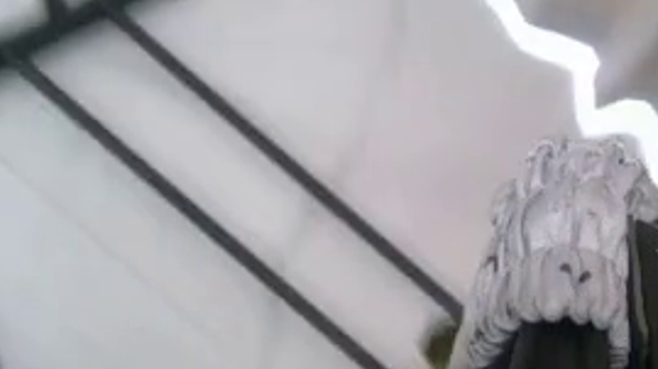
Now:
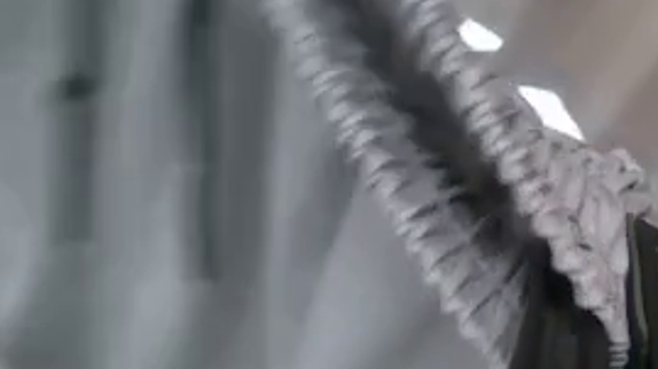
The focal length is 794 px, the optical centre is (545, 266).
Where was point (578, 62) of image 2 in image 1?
out of view
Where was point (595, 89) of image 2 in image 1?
out of view
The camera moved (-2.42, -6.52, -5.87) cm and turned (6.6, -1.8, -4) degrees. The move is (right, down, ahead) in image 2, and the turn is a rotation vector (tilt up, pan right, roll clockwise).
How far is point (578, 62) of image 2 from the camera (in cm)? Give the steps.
Same point in image 1: out of view, so can't triangulate
Estimated depth ≈ 143.0 cm
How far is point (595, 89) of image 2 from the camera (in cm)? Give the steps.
Same point in image 1: out of view, so can't triangulate
Estimated depth ≈ 142.9 cm
